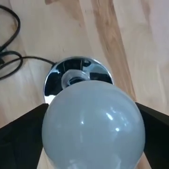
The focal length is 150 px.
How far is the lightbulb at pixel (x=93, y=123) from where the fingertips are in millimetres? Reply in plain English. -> 37 mm in a straight line.
